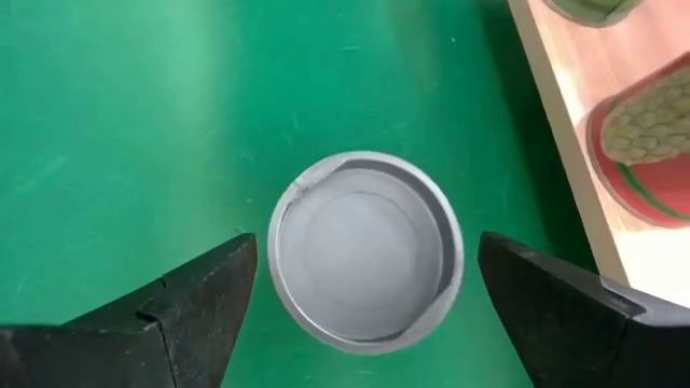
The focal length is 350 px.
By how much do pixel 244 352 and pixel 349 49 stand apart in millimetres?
167

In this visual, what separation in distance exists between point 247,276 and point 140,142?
10.6cm

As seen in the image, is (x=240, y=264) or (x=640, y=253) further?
(x=640, y=253)

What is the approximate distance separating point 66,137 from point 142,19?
0.074 meters

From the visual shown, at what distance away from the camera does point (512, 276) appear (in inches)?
3.52

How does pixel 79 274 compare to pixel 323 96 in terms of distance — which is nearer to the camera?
pixel 79 274

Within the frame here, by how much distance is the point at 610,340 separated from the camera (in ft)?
0.203

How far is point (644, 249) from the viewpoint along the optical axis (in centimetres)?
14.8

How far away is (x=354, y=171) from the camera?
11.3 centimetres

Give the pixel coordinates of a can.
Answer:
(362, 250)

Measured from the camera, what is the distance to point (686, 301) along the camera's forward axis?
0.144 meters

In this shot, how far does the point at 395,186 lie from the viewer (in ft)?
0.372

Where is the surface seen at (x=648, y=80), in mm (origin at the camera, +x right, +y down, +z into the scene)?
(123, -45, 139)

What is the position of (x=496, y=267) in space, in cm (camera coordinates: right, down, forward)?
(4.3, 2.1, 9.7)

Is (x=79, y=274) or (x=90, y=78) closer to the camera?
(x=79, y=274)

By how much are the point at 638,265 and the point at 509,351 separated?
0.067m

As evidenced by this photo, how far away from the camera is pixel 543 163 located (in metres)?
0.203

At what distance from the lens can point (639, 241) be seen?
14.8 cm
